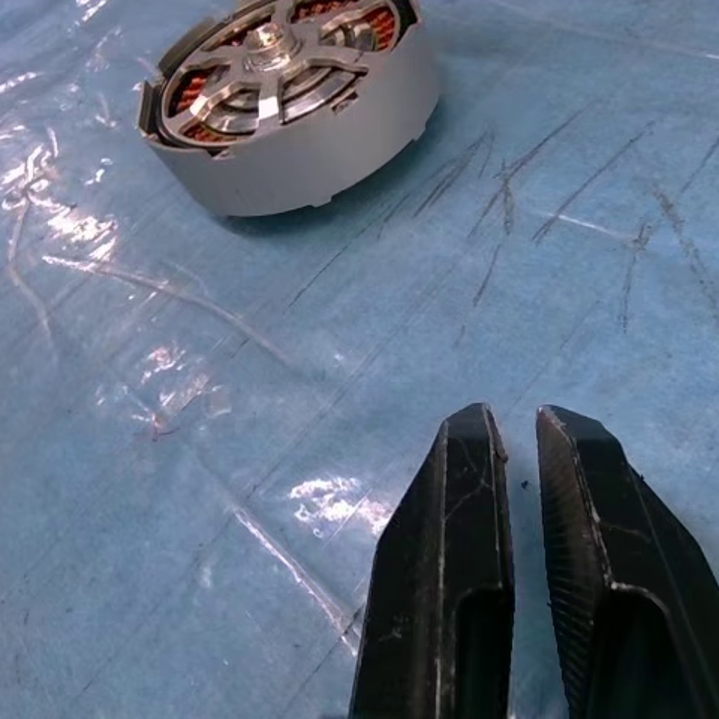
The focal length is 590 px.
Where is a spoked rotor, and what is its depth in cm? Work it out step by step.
Pixel: (277, 68)
Edges: (140, 108), (435, 108)
Size in pixels = 435 - 140 = 295 px
True size ≈ 9.3 cm
Distance from the camera = focal length × true size / size in pixels = 590 × 9.3 / 295 = 18.6 cm
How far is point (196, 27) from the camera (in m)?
0.201
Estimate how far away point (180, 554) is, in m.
0.128
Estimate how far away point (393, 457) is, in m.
0.126
